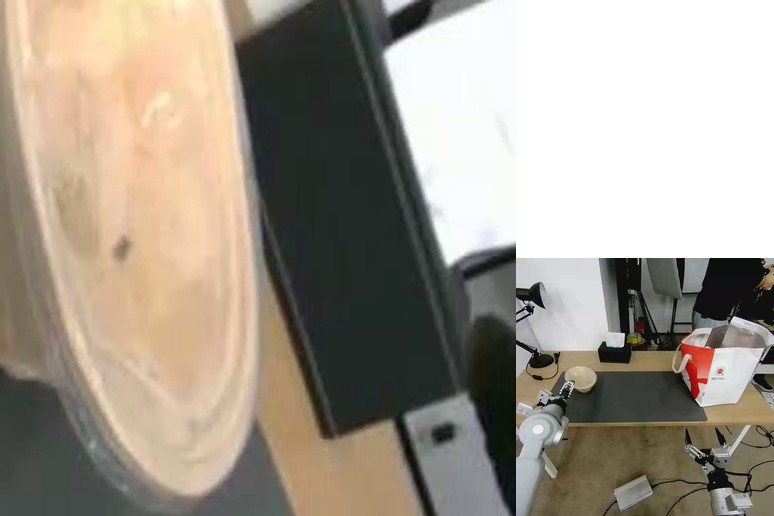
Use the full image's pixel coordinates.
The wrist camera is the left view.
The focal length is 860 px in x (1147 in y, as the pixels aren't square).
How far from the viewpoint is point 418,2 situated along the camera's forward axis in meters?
0.650

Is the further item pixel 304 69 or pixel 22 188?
pixel 304 69

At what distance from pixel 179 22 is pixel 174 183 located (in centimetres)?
4.9

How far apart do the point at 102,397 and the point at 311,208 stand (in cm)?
33.9

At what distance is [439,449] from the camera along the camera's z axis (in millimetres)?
3126

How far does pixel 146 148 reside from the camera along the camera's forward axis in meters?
0.305

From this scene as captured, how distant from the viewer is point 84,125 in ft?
0.947

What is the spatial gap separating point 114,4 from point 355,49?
21.8 cm

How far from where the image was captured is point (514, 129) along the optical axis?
1.883ft

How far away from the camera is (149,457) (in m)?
0.211

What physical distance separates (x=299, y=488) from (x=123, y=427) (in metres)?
0.302

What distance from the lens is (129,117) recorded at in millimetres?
304

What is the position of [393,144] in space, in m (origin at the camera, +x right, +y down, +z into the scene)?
(0.072, -0.047, 0.510)

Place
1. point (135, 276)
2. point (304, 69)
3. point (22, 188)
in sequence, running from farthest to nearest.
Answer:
point (304, 69), point (135, 276), point (22, 188)

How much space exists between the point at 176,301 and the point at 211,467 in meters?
0.058

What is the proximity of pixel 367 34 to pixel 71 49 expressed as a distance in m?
0.245

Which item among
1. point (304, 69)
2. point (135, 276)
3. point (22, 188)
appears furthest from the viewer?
point (304, 69)

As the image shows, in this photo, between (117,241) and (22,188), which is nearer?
(22,188)

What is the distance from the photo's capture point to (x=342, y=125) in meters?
0.508

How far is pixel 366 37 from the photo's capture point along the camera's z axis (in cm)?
49.9

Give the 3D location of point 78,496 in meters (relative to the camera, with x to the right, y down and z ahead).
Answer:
(-0.061, 0.061, 0.283)

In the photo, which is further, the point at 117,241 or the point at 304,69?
the point at 304,69

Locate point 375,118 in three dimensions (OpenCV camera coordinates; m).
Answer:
(0.061, -0.057, 0.505)
